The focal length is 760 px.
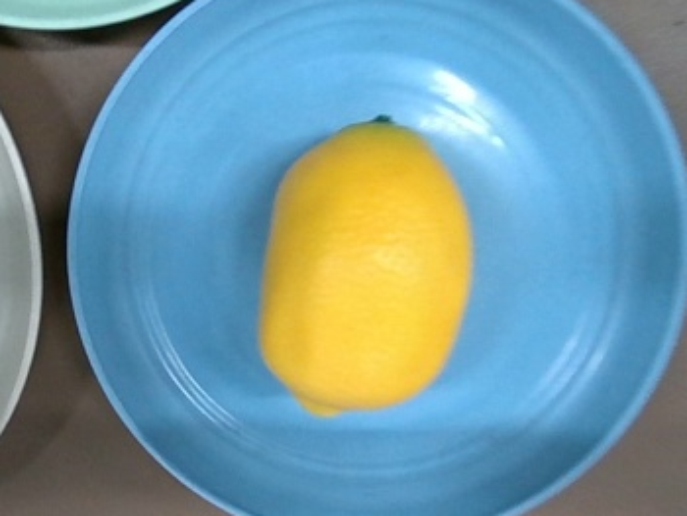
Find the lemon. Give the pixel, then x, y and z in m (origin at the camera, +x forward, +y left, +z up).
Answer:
(366, 267), at (0.208, -0.006, -0.003)

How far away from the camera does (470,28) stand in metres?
0.242

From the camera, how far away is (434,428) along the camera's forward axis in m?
0.271

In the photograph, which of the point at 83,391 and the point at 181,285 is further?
the point at 83,391

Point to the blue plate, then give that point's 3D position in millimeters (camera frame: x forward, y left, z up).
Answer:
[562, 120], at (250, -68, 43)

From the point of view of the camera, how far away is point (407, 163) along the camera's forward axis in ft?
0.708

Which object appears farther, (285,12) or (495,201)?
(495,201)

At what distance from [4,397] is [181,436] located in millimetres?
62

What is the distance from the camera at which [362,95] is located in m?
0.251

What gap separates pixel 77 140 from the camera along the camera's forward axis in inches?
10.33

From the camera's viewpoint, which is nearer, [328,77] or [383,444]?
[328,77]

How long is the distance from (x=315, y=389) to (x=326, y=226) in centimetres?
4.7

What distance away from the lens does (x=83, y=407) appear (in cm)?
28.1

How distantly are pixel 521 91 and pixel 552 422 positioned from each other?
4.33 inches

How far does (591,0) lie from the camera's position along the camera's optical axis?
258 millimetres

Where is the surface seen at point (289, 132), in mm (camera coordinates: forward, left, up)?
(252, 18, 41)

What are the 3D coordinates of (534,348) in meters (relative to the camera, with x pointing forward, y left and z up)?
(0.265, -0.064, -0.031)

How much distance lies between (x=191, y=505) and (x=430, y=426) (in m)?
0.099

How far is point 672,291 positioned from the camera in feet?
0.813
